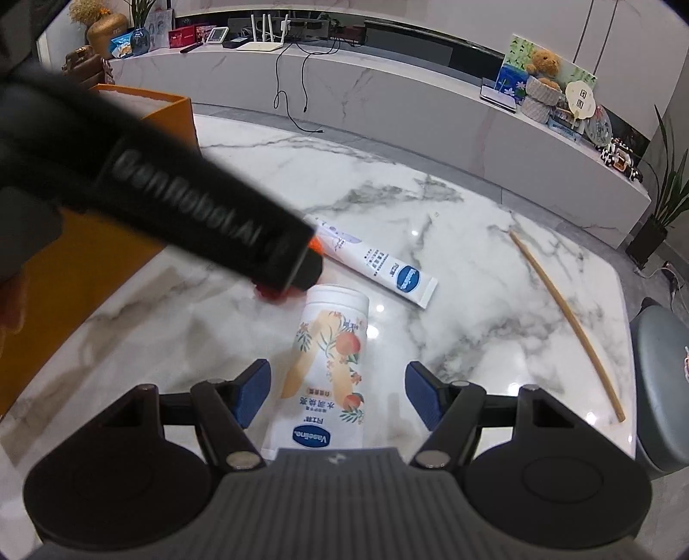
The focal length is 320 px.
depth at the spot at pixel (x=273, y=390) (centimeters) ... 19
the spot at pixel (x=467, y=74) depth (centimeters) ... 111
distant one of the spot at pixel (x=173, y=303), the spot at pixel (x=303, y=80) ... spot at pixel (x=303, y=80)
